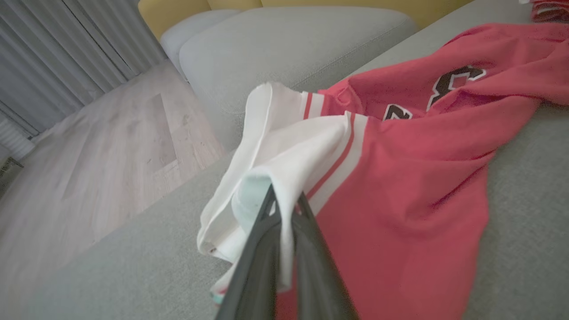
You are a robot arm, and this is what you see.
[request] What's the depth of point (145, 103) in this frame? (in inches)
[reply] The camera is 72.2 in from point (145, 103).
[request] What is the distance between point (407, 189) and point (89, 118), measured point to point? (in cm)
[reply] Approximately 296.8 cm.
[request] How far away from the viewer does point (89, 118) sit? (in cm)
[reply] It's 216.2 cm away.
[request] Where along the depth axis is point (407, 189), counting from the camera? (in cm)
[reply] The depth is 12.8 cm.
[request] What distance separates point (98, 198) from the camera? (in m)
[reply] Depth: 1.052 m.
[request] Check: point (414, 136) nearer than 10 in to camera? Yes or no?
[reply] Yes
